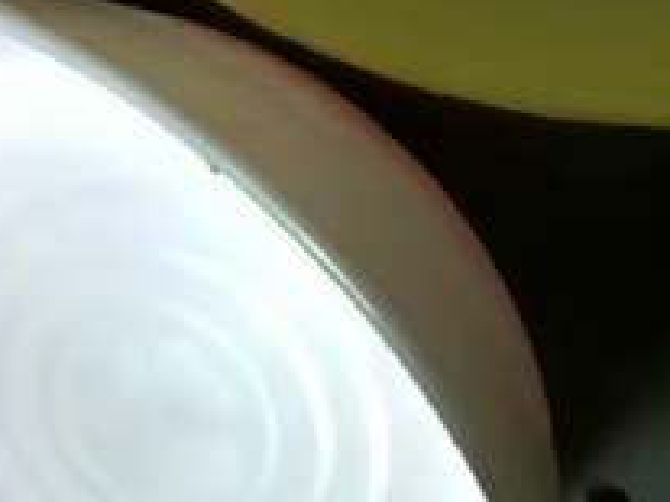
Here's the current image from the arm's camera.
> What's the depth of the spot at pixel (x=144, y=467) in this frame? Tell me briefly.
Estimated at 14.8 centimeters.
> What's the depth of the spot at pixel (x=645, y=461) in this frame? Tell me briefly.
Estimated at 12.7 centimeters.
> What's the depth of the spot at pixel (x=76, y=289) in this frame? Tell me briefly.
Estimated at 14.1 centimeters.
